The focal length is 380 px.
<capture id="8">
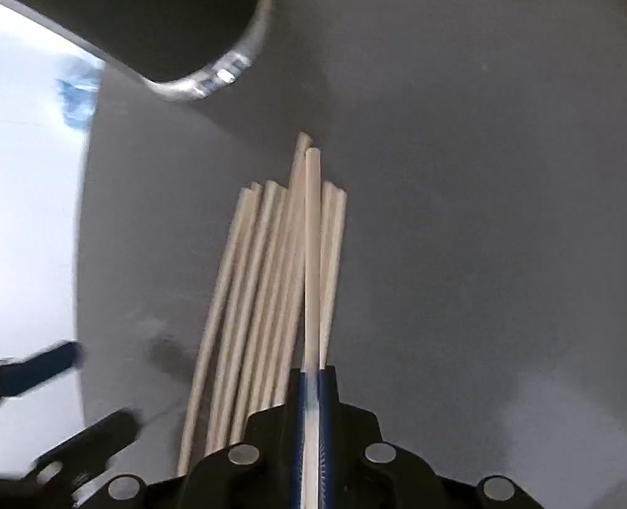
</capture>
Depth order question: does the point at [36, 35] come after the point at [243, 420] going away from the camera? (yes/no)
Yes

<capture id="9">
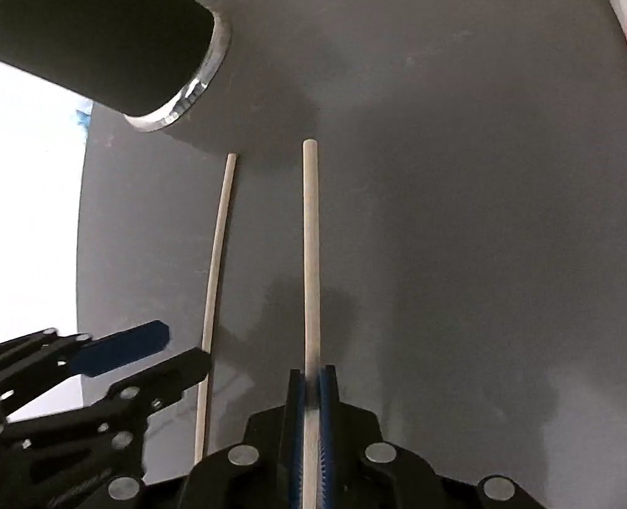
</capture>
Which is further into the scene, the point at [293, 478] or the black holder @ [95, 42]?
black holder @ [95, 42]

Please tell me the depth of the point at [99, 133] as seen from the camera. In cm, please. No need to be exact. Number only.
32

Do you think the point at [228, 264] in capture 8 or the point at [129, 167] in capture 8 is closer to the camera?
point at [228, 264] in capture 8

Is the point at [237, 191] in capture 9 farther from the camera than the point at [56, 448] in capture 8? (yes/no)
Yes

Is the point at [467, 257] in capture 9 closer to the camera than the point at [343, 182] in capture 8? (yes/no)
Yes

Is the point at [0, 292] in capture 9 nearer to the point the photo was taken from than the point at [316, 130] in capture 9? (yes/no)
No

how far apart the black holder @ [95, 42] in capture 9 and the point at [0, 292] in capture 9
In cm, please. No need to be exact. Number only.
127

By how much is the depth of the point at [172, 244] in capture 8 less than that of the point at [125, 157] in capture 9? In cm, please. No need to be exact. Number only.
6

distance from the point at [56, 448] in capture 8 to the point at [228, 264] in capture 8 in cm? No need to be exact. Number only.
13

